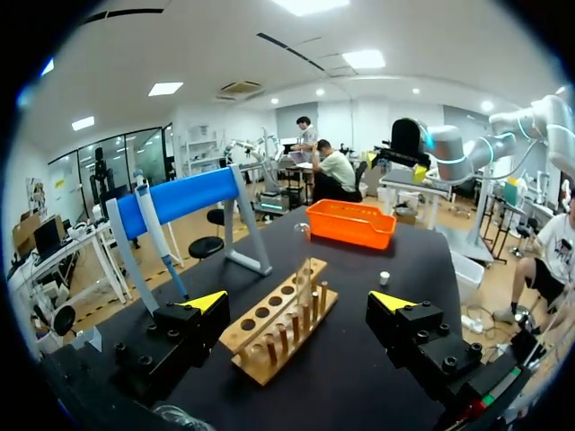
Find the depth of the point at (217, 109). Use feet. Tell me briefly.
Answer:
The depth is 13.9 ft.
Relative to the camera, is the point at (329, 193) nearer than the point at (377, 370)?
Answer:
No.
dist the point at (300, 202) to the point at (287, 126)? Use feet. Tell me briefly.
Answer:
It comes to 13.5 ft.
